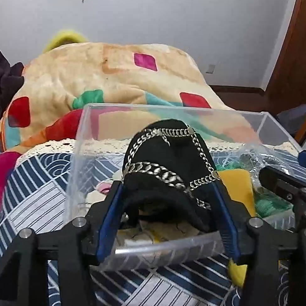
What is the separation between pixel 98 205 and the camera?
0.094m

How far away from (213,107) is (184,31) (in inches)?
45.42

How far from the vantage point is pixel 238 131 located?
0.877 feet

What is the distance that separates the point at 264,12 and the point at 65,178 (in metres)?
2.130

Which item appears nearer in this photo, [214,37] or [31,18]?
[31,18]

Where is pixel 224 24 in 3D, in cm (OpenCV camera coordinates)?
(61.5, -112.1, 134.0)

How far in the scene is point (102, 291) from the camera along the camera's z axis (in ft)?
0.429

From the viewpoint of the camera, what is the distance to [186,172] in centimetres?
14.9

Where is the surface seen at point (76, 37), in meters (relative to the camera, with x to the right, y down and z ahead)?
(-0.558, -0.783, 1.101)

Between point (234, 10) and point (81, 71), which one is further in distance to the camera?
point (234, 10)

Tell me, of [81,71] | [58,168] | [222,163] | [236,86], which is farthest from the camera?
[236,86]

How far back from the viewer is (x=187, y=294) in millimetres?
137

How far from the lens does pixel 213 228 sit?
0.115 m

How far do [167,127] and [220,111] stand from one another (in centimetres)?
10.5

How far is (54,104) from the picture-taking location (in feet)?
1.543

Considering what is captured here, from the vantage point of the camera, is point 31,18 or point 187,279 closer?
point 187,279

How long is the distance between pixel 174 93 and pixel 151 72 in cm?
12.6

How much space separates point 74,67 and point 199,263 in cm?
61.1

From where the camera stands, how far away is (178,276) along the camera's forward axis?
0.149 m

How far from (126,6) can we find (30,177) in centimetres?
135.2

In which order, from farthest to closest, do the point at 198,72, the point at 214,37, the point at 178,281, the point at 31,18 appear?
the point at 214,37 > the point at 31,18 > the point at 198,72 > the point at 178,281

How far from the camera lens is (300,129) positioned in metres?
1.055

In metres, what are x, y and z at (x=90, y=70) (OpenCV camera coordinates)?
(-0.203, -0.256, 0.551)
